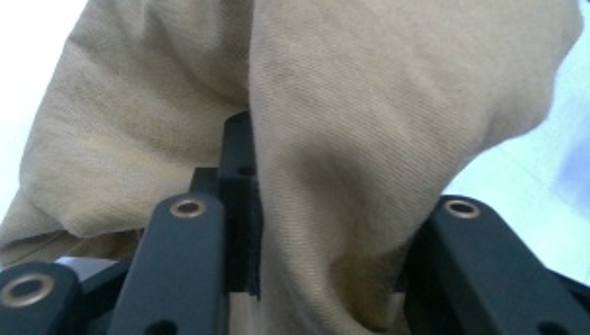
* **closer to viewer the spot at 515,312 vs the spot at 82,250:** The spot at 515,312
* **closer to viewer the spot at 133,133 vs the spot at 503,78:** The spot at 503,78
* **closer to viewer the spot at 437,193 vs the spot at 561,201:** The spot at 437,193
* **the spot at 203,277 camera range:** 6 centimeters
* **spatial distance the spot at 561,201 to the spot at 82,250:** 25 centimeters
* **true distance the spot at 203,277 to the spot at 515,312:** 4 centimeters
